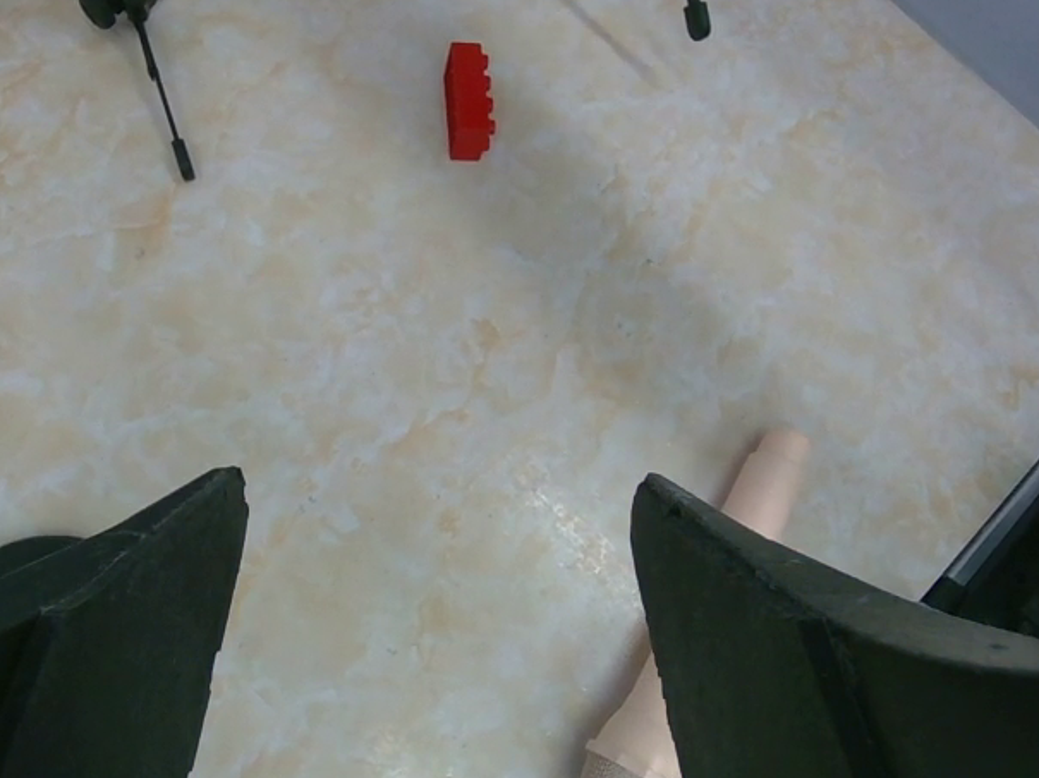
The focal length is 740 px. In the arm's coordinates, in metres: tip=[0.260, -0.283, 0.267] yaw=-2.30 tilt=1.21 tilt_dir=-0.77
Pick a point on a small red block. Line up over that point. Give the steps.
Small red block: pixel (466, 79)
Spot straight below the gripper: (377, 596)
Offset right in the picture ≈ 0.043 m
Offset up in the picture ≈ 0.301 m
Picture right, in the arm's axes = (cos(yaw), sin(yaw)) = (cos(-2.30), sin(-2.30)) = (-0.666, -0.746)
Picture up, in the arm's axes = (-sin(yaw), cos(yaw)) = (0.746, -0.666)
Move = offset right × picture right + offset up × picture up = 0.043 × (-0.666, -0.746) + 0.301 × (0.746, -0.666) = (0.196, -0.233) m
Goal = tip + move = (0.260, -0.283) + (0.196, -0.233) = (0.456, -0.516) m
Distance to move = √(0.196² + (-0.233)²) = 0.304 m
Lined up to begin with (within 0.02 m)? 0.304 ≥ 0.02, so no
